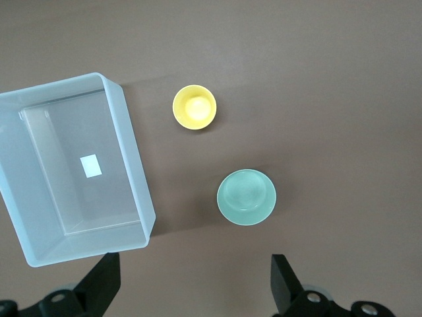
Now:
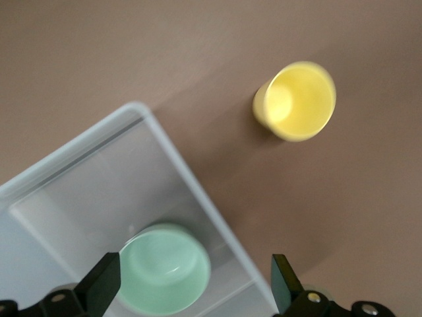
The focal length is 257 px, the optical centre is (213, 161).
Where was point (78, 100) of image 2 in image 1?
[83, 62]
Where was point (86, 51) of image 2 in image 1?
[98, 37]
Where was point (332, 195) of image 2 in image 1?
[220, 182]
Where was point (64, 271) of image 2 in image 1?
[39, 160]
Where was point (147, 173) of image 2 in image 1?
[108, 120]
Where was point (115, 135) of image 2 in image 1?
[97, 90]
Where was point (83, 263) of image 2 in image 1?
[51, 159]
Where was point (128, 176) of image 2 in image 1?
[96, 117]
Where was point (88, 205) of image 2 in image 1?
[67, 125]
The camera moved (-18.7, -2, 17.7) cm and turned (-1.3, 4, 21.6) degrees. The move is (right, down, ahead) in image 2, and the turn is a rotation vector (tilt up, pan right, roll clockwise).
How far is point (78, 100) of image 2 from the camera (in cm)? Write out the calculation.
In image 1: (83, 62)
Lens distortion: small
Without the rotation = (83, 62) rotated by (1.3, -4, -21.6) degrees = (29, 112)
Parallax in x = 29 - 78 = -49 px
Pixels from centre = 29 - 213 = -184 px
Depth = (focal length * move right - pixels from centre * move ahead) / parallax = (257 * (-18.7) - (-184) * 17.7) / (-49) = (-4805.9 - (-3256.8)) / (-49) = -1549.1 / (-49) = 31.6 cm
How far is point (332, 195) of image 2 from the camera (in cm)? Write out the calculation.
In image 1: (220, 182)
Lens distortion: small
Without the rotation = (220, 182) rotated by (1.3, -4, -21.6) degrees = (209, 176)
Parallax in x = 209 - 332 = -123 px
Pixels from centre = 209 - 213 = -4 px
Depth = (focal length * move right - pixels from centre * move ahead) / parallax = (257 * (-18.7) - (-4) * 17.7) / (-123) = (-4805.9 - (-70.8)) / (-123) = -4735.1 / (-123) = 38.5 cm
